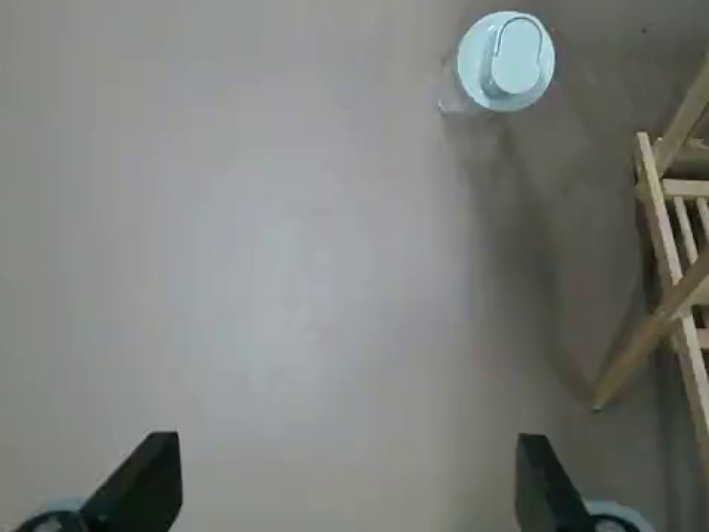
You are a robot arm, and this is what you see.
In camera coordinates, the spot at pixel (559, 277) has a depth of 61 centimetres.
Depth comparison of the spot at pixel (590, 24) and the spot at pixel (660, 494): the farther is the spot at pixel (660, 494).
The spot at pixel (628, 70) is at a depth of 56 centimetres.
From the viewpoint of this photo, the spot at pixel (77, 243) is 63 centimetres away.
